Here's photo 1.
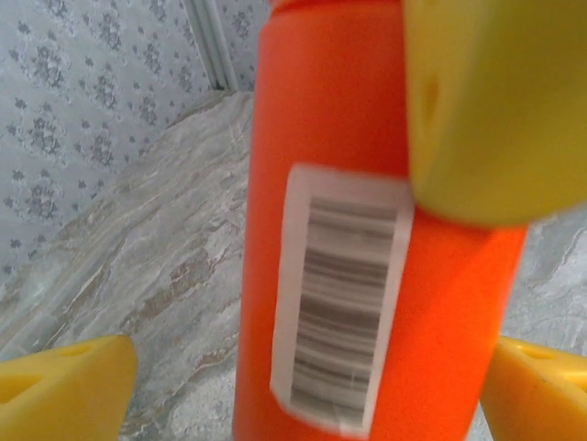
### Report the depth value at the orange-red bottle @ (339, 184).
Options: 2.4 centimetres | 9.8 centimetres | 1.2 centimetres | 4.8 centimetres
4.8 centimetres

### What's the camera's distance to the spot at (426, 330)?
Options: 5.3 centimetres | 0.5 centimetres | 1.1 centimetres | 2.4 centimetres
5.3 centimetres

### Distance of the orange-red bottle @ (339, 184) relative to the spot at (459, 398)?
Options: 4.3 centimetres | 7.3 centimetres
4.3 centimetres

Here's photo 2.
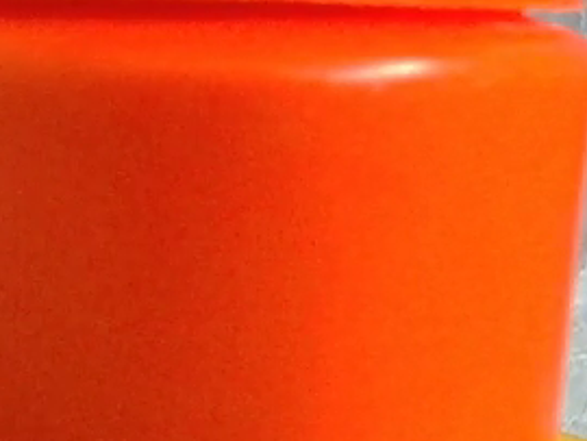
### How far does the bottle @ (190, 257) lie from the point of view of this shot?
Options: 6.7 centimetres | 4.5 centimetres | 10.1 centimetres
4.5 centimetres

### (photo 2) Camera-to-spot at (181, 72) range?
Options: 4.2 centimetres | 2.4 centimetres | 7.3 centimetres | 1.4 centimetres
4.2 centimetres

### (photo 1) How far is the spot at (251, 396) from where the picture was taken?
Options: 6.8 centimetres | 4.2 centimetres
6.8 centimetres

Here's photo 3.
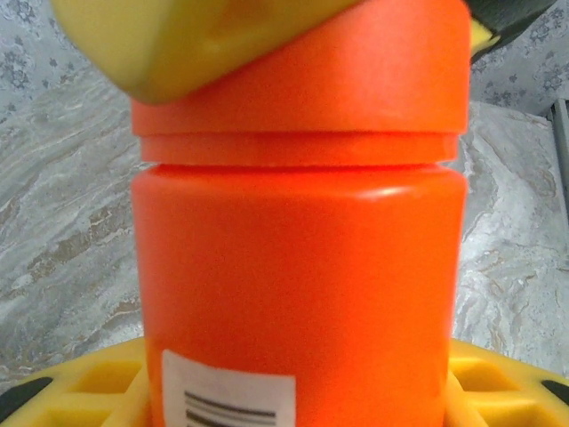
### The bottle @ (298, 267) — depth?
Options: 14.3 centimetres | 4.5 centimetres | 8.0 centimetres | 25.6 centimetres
4.5 centimetres

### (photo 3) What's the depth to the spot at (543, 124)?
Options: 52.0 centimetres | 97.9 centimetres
52.0 centimetres

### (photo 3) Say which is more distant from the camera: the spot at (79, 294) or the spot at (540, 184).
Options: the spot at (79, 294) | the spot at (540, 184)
the spot at (540, 184)

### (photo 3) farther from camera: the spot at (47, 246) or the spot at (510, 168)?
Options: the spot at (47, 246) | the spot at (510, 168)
the spot at (510, 168)

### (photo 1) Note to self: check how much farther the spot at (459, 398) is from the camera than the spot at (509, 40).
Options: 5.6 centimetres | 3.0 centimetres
3.0 centimetres

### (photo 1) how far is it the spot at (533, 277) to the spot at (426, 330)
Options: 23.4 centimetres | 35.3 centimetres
35.3 centimetres

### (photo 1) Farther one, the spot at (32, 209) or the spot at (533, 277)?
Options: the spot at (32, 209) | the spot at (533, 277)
the spot at (32, 209)

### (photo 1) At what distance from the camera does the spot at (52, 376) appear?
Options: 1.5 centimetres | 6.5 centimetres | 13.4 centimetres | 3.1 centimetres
6.5 centimetres

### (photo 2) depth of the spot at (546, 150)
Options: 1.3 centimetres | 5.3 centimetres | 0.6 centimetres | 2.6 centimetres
5.3 centimetres

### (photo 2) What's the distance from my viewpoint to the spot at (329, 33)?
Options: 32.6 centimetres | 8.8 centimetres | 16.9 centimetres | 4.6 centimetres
4.6 centimetres

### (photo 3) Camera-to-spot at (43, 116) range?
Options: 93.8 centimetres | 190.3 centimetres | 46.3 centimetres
46.3 centimetres

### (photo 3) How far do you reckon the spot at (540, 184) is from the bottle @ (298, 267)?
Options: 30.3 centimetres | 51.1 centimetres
51.1 centimetres

